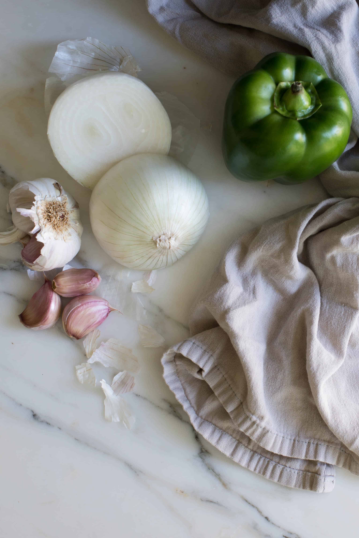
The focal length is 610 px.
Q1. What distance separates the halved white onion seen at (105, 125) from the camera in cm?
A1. 42.8 cm

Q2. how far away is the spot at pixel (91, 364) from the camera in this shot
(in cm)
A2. 46.3 cm

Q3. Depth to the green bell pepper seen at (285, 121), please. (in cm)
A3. 40.5 cm

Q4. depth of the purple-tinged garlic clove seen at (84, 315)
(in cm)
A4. 44.9 cm

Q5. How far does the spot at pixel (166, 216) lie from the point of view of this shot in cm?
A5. 41.7 cm

